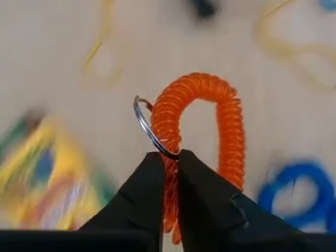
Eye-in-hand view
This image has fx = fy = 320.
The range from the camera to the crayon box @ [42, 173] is 241mm.
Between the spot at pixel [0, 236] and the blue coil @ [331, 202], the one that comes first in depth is the spot at pixel [0, 236].
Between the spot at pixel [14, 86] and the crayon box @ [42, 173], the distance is 80mm.
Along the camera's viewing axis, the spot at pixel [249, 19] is 262mm out.
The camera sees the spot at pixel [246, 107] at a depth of 256mm.
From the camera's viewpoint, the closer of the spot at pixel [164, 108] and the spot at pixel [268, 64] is the spot at pixel [164, 108].
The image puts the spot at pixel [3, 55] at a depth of 261mm.
